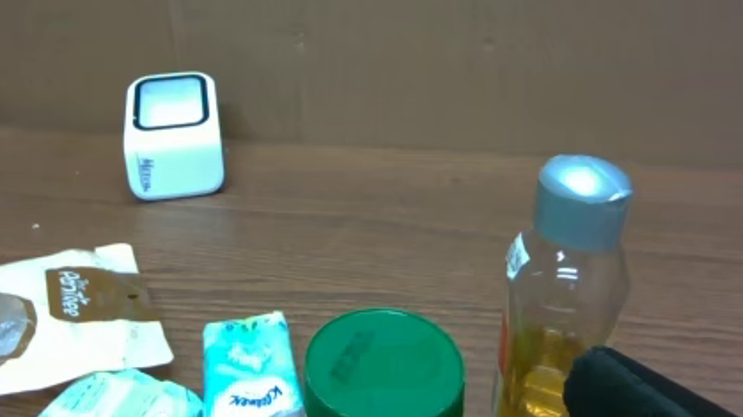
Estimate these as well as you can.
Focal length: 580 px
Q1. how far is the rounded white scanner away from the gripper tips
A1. About 44.9 centimetres

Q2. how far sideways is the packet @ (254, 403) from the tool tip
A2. Left: 2.3 centimetres

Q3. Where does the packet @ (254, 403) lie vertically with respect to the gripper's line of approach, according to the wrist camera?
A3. Down: 16.2 centimetres

